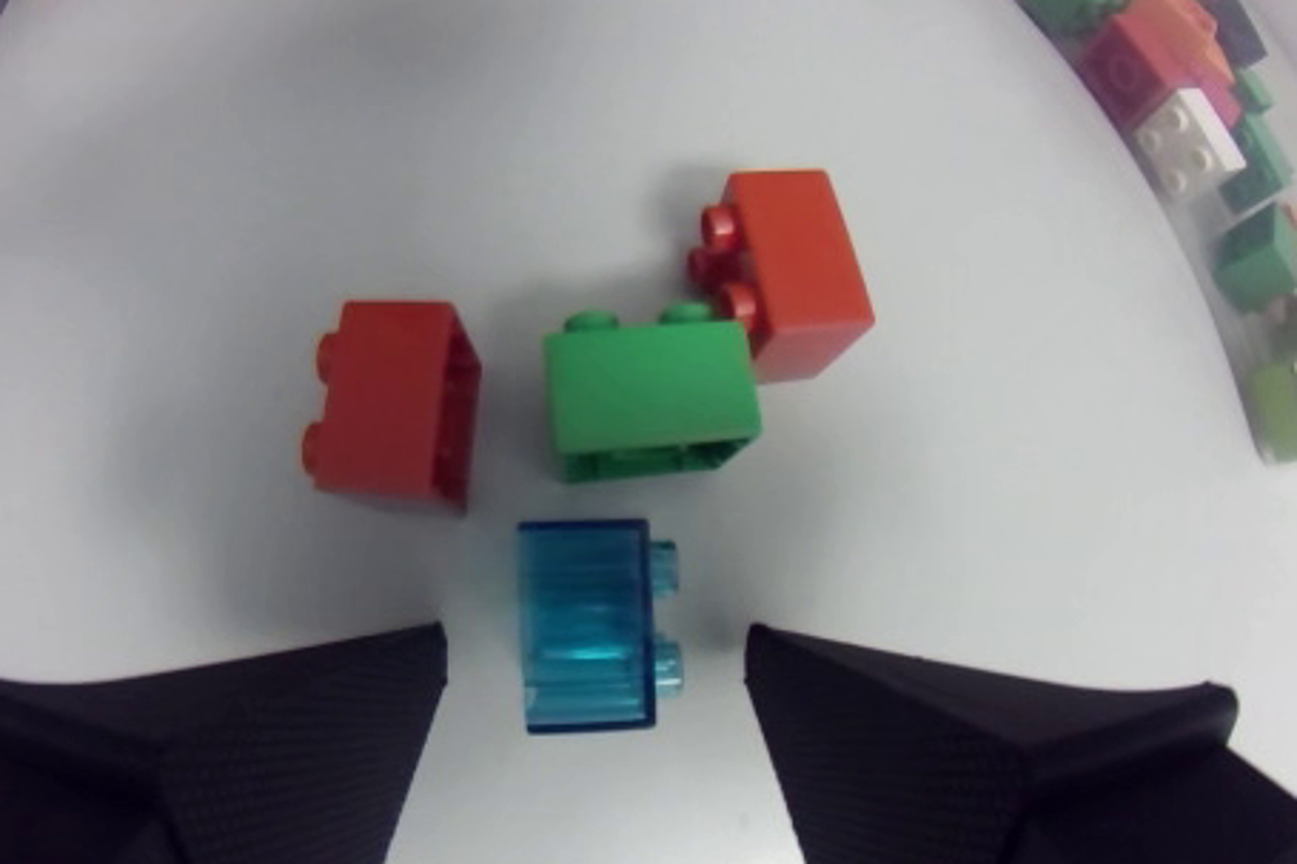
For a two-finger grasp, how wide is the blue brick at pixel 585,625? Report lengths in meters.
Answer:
That'd be about 0.020 m.
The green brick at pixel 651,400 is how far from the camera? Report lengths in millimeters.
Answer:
It's 96 mm away.
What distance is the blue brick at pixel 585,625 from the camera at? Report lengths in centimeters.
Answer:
It's 9.3 cm away.
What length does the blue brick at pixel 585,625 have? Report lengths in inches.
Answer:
My estimate is 1.3 in.
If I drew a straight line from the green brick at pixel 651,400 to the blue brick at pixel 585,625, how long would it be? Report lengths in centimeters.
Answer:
~3.5 cm
